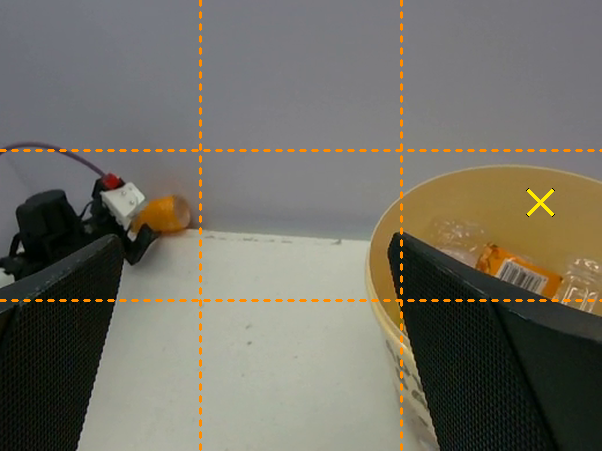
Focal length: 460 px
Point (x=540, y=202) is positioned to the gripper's right.
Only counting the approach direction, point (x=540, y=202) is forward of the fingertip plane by 17.7 cm.
